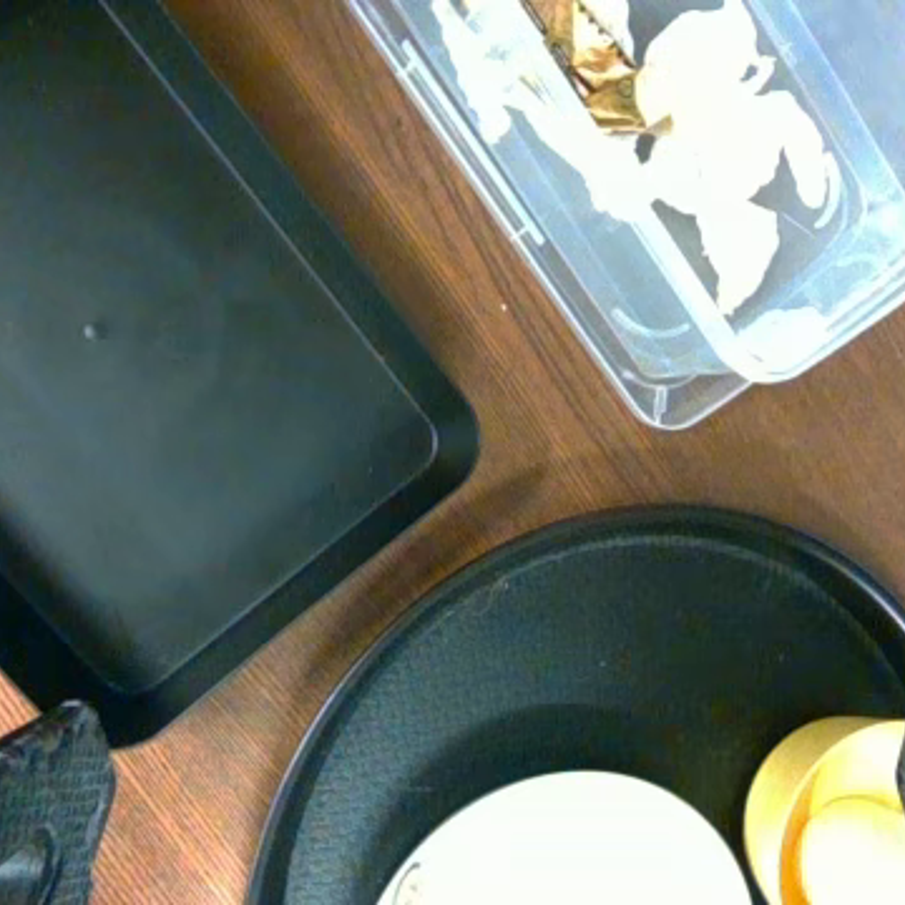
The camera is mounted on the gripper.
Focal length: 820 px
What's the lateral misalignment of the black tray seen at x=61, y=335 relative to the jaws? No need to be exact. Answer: I'd say 17 cm left.
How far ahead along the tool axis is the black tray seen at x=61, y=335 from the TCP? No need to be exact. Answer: The black tray seen at x=61, y=335 is 23 cm ahead.
